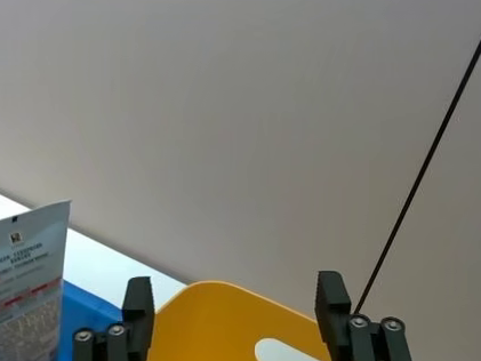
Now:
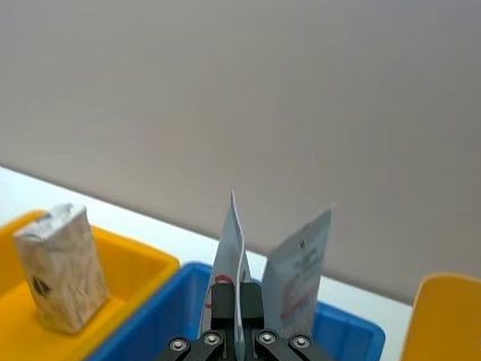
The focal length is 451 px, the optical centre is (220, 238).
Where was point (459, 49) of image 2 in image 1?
[272, 54]
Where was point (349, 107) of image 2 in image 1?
[179, 103]
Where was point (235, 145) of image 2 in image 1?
[82, 132]
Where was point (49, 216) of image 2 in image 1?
out of view
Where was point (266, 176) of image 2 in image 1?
[112, 166]
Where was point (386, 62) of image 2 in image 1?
[209, 60]
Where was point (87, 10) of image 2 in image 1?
out of view
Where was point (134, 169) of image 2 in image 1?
out of view
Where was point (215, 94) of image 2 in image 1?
[60, 76]
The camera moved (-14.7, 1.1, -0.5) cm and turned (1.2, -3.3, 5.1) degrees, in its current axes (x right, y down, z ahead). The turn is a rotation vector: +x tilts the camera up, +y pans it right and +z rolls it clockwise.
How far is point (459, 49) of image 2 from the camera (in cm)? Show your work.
Same point in image 1: (272, 54)
Lens distortion: small
Without the rotation = (272, 54) rotated by (-1.2, 3.3, -5.1) degrees = (282, 59)
Disparity in x = 282 - 459 = -177 px
Pixels from centre = 282 - 220 = 62 px
Depth = (focal length * move right - pixels from centre * move ahead) / disparity = (451 * (-14.7) - 62 * (-0.5)) / (-177) = (-6629.7 - (-31)) / (-177) = -6598.7 / (-177) = 37.3 cm
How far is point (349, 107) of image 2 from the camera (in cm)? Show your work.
Same point in image 1: (179, 103)
Lens distortion: small
Without the rotation = (179, 103) rotated by (-1.2, 3.3, -5.1) degrees = (194, 117)
Disparity in x = 194 - 349 = -155 px
Pixels from centre = 194 - 220 = -26 px
Depth = (focal length * move right - pixels from centre * move ahead) / disparity = (451 * (-14.7) - (-26) * (-0.5)) / (-155) = (-6629.7 - 13) / (-155) = -6642.7 / (-155) = 42.9 cm
